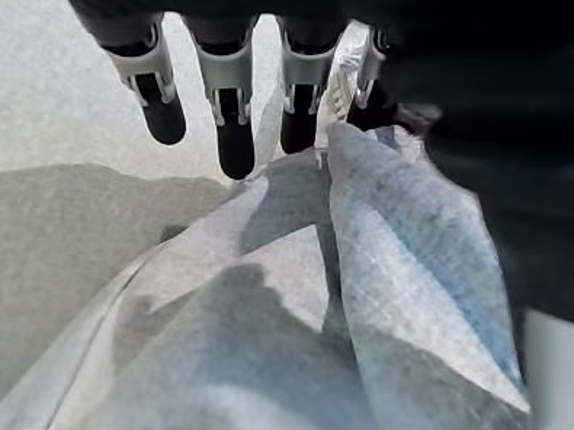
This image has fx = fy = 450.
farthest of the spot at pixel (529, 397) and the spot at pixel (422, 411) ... The spot at pixel (422, 411).
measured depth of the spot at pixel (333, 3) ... 8 centimetres.
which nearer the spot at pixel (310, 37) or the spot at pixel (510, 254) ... The spot at pixel (510, 254).
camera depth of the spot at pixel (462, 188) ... 7 centimetres.
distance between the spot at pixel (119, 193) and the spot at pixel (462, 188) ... 24 centimetres.
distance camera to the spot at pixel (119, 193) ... 27 centimetres.
